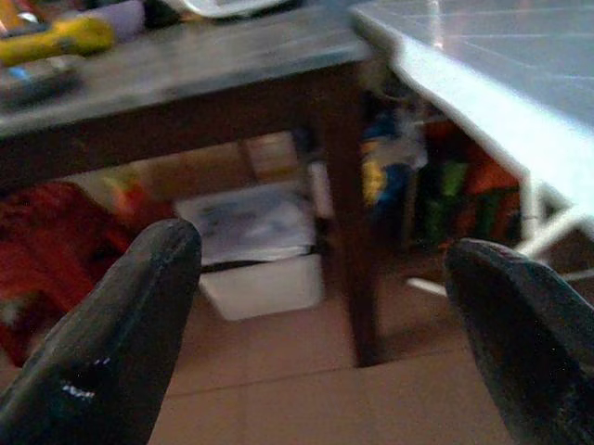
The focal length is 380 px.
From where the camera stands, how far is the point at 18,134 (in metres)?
0.466

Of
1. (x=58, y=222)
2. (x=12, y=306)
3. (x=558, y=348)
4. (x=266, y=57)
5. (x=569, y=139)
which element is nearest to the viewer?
(x=558, y=348)

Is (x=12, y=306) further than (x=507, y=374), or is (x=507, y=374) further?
(x=12, y=306)

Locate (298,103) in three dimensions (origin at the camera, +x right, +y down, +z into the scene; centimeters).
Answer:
(-0.4, -15.1, 47.7)

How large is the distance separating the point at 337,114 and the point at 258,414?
0.698 meters

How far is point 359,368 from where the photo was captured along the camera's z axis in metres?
0.899

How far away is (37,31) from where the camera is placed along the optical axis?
71.8 cm

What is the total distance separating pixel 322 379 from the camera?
2.928 ft

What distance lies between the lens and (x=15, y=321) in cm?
95.4

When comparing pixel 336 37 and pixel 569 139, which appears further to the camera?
pixel 336 37

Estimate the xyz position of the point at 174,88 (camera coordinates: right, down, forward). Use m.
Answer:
(-0.147, -0.154, 0.431)

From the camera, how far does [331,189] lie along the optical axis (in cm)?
57.2

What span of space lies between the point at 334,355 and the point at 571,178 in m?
0.814

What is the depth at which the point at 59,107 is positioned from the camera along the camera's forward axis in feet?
1.436

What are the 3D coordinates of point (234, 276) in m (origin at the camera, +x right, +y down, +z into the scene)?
(-0.168, 0.136, 0.943)

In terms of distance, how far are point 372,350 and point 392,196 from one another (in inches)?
14.24

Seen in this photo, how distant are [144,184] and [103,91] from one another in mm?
625

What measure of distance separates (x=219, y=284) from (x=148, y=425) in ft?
3.003

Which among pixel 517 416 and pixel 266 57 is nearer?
pixel 517 416

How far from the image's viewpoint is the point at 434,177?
0.970 m

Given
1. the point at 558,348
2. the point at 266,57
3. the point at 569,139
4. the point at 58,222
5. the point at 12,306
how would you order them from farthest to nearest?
the point at 12,306 → the point at 58,222 → the point at 266,57 → the point at 569,139 → the point at 558,348

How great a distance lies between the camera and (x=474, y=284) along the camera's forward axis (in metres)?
0.088

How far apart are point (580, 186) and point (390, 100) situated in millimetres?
731
